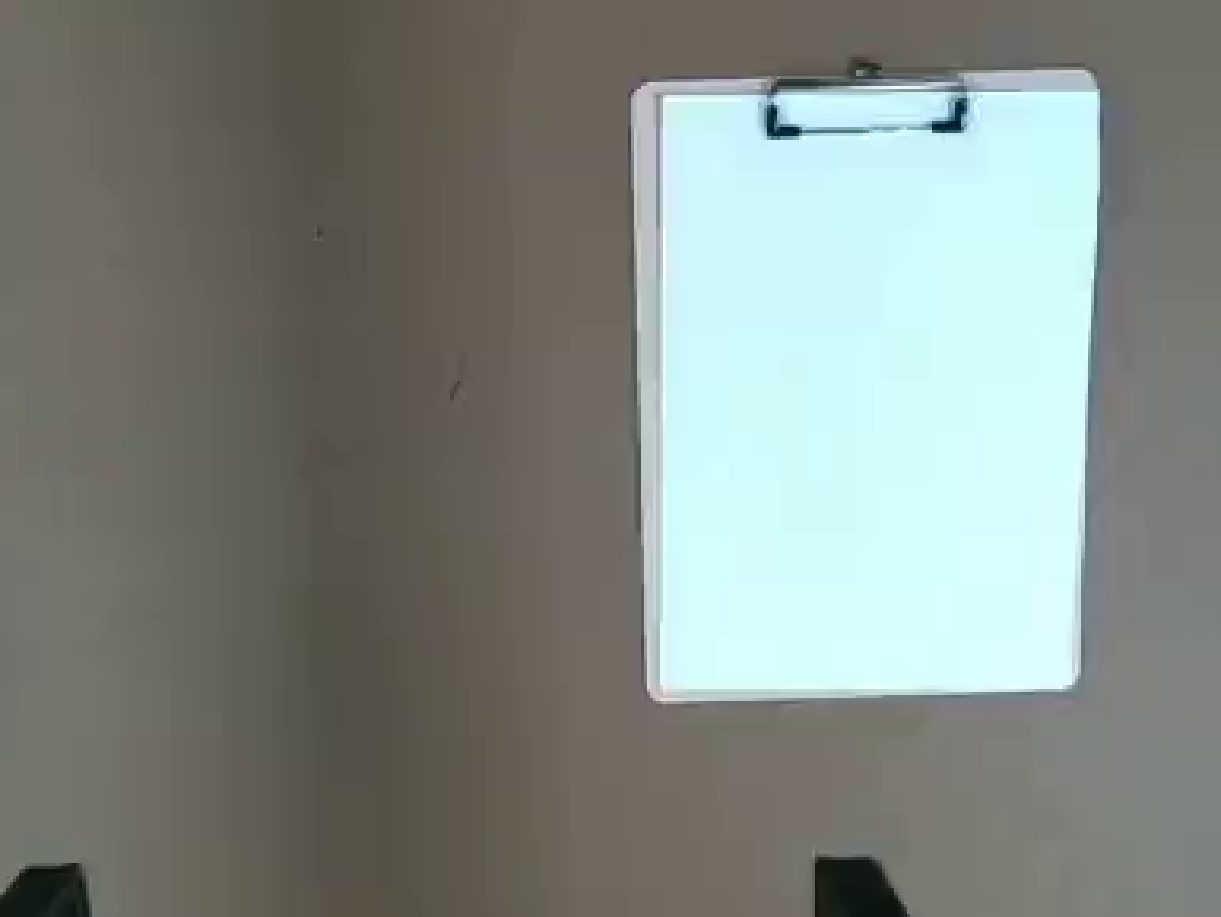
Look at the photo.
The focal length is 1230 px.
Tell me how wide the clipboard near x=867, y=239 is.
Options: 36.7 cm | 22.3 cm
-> 22.3 cm
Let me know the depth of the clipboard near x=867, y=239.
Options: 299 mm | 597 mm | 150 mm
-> 597 mm
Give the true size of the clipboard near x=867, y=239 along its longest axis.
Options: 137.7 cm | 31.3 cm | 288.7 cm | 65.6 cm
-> 31.3 cm
